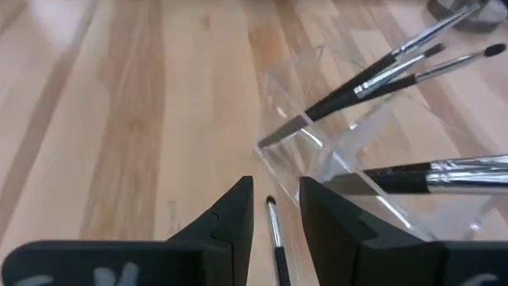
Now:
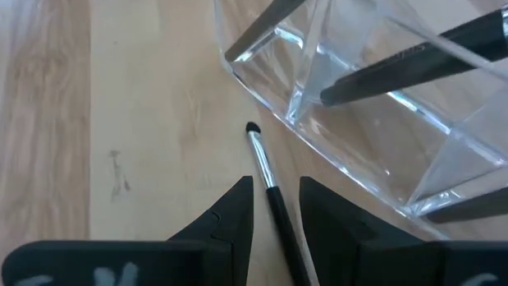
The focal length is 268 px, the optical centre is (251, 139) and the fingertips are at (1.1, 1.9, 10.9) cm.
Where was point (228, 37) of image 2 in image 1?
[262, 129]
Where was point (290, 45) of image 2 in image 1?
[310, 144]
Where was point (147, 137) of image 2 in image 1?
[196, 195]
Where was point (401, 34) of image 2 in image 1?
[390, 149]
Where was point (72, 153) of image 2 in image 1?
[144, 197]
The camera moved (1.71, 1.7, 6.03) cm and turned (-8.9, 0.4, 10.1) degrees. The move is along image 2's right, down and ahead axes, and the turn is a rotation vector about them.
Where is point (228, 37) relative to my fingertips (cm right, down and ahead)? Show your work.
In image 1: (262, 129)
Lens distortion: small
Corrected for the turn = (262, 129) rotated by (8.9, -0.4, -10.1) degrees = (255, 85)
Parallax in y = 85 - 37 = 48 px
Pixels from centre = 85 - 139 = -54 px
Depth = (focal length * move down - pixels from centre * move ahead) / parallax = (268 * 1.7 - (-54) * 6.03) / 48 = (455.6 - (-325.62)) / 48 = 781.22 / 48 = 16.3 cm
Right of the camera = (x - centre x) * depth / focal length = (228 - 251) * 16.3 / 268 = -1.4 cm
Down from the camera = (y - centre y) * depth / focal length = (37 - 139) * 16.3 / 268 = -6.2 cm
From the fingertips = (right, down, depth) - fingertips = (-1.4, -6.2, 16.3) - (1.1, 1.9, 10.9) = (-2.5, -8.1, 5.4) cm
Between the fingers? no
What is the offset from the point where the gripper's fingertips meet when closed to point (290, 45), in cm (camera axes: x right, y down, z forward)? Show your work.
In image 1: (310, 144)
Lens distortion: small
Corrected for the turn = (310, 144) rotated by (8.9, -0.4, -10.1) degrees = (305, 92)
Parallax in y = 92 - 45 = 47 px
Pixels from centre = 92 - 139 = -47 px
Depth = (focal length * move down - pixels from centre * move ahead) / parallax = (268 * 1.7 - (-47) * 6.03) / 47 = (455.6 - (-283.41)) / 47 = 739.01 / 47 = 15.7 cm
Right of the camera = (x - centre x) * depth / focal length = (290 - 251) * 15.7 / 268 = 2.3 cm
Down from the camera = (y - centre y) * depth / focal length = (45 - 139) * 15.7 / 268 = -5.5 cm
From the fingertips = (right, down, depth) - fingertips = (2.3, -5.5, 15.7) - (1.1, 1.9, 10.9) = (1.2, -7.4, 4.8) cm
Between the fingers? no
